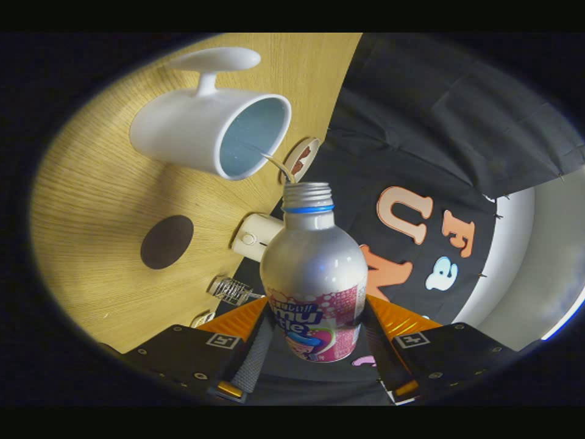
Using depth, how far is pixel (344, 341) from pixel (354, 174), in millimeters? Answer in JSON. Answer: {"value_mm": 867}
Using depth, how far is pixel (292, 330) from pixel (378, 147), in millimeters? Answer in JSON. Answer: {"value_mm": 965}
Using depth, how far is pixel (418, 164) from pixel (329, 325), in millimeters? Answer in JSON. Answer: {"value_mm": 1002}
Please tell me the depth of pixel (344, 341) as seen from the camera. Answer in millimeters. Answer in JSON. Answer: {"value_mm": 111}
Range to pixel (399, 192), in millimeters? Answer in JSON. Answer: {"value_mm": 827}
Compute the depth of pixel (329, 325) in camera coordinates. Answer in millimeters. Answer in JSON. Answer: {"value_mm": 101}
